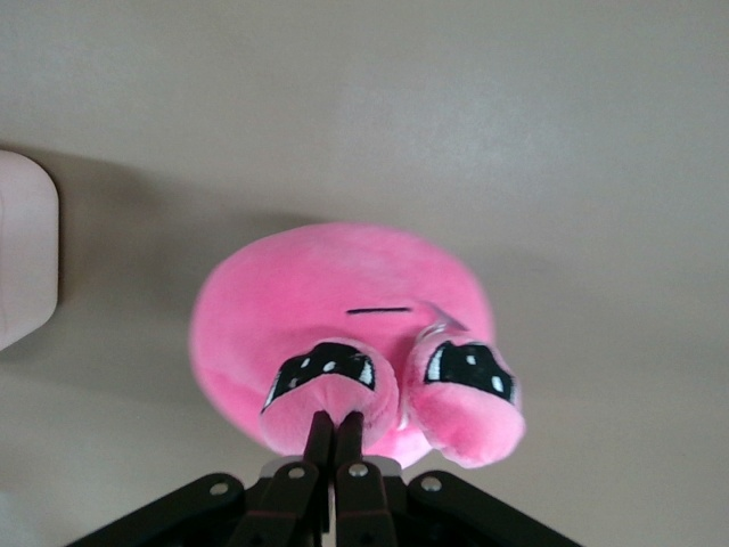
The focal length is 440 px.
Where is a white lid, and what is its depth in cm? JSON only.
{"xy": [29, 196], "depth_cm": 41.6}
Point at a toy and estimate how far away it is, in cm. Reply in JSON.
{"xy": [337, 318], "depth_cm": 24.6}
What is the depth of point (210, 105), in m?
0.450
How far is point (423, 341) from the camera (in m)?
0.206
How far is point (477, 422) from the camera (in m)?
0.176
